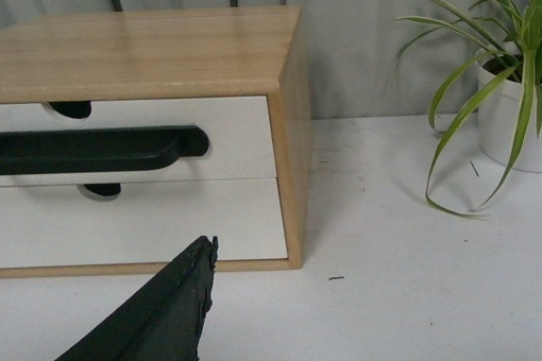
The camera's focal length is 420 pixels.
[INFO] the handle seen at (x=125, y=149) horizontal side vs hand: left
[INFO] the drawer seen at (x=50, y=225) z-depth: 40.0 cm
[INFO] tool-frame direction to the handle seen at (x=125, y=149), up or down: down
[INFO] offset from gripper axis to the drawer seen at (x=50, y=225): 28.0 cm left, 19.9 cm down
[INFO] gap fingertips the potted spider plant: 41.4 cm
